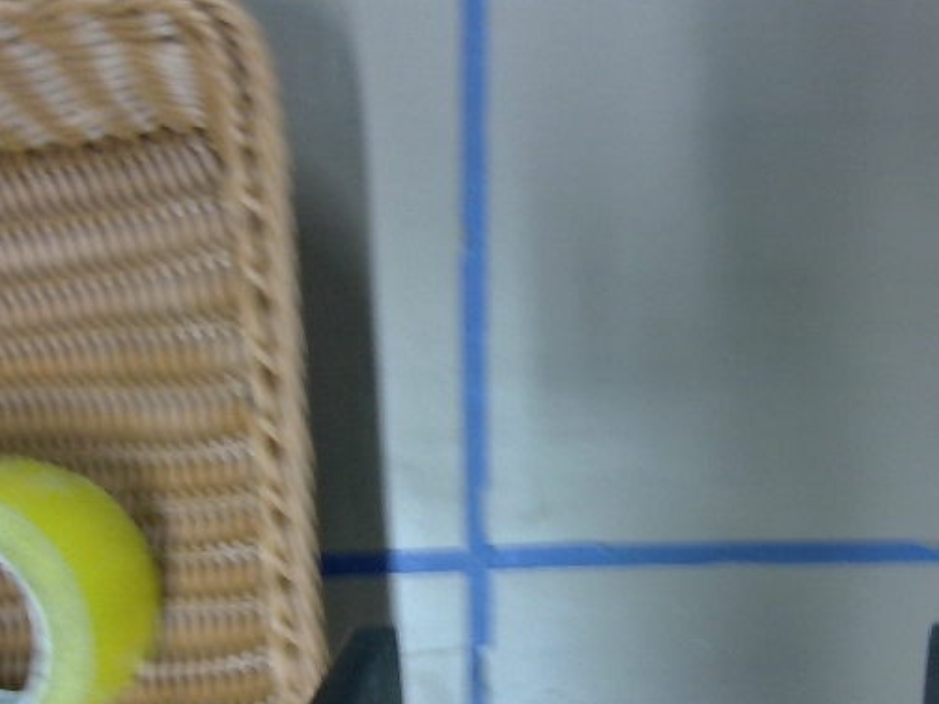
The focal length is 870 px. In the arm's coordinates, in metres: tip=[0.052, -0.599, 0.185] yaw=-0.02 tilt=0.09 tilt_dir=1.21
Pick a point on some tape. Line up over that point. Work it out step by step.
Tape: at (73, 553)
Spot straight below the gripper: (623, 478)
Gap right in the image ≈ -0.197 m
Gap up in the image ≈ -0.017 m
Image right, in the arm's axes = (cos(yaw), sin(yaw)) = (cos(-0.02), sin(-0.02)) = (1.000, -0.020)
Image up, in the arm's axes = (-sin(yaw), cos(yaw)) = (0.020, 1.000)
Move = gap right × image right + gap up × image up = -0.197 × (1.000, -0.020) + (-0.017) × (0.020, 1.000) = (-0.197, -0.013) m
Goal = tip + move = (0.052, -0.599) + (-0.197, -0.013) = (-0.145, -0.612) m
Distance to move = √((-0.197)² + (-0.013)²) = 0.197 m
Lined up to begin with (within 0.02 m)? 0.197 ≥ 0.02, so no
